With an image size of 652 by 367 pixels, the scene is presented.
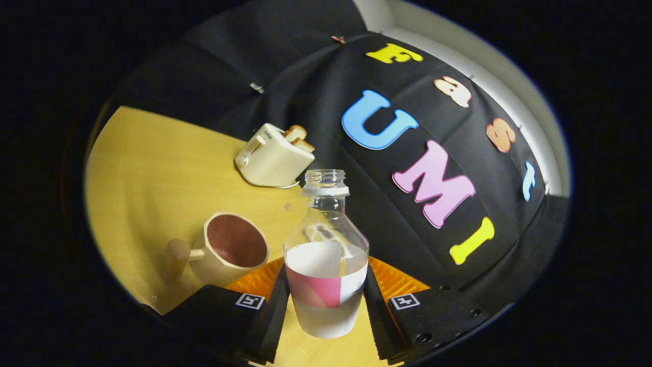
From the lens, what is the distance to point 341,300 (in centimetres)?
9.2

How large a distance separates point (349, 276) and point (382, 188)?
654mm

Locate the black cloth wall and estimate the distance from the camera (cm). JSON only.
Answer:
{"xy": [305, 92], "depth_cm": 82.5}

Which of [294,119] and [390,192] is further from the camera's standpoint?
[294,119]

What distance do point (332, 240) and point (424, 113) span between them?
2.808 ft

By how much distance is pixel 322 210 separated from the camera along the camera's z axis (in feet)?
0.36

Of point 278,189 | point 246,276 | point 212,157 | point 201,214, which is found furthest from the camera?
point 278,189

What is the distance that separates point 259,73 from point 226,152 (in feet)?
2.42

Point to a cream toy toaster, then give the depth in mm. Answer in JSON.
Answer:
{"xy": [272, 157], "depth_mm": 420}

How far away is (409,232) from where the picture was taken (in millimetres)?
668

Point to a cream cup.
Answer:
[232,247]

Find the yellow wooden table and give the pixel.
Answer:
[153,178]

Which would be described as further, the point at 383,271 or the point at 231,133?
the point at 231,133

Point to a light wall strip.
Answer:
(509, 86)

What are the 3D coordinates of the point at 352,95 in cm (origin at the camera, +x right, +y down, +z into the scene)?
(11.7, -57.4, 74.8)

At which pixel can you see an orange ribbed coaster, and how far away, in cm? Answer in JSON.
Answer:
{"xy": [395, 278], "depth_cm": 9.6}

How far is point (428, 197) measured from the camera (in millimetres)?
648

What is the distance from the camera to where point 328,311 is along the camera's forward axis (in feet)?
0.30

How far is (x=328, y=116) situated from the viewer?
30.85 inches

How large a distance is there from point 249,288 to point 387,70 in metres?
1.14

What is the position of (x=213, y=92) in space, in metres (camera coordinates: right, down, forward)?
(-0.674, -0.641, 0.606)

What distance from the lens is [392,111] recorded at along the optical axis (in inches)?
27.27

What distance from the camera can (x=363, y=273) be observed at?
10.3 centimetres
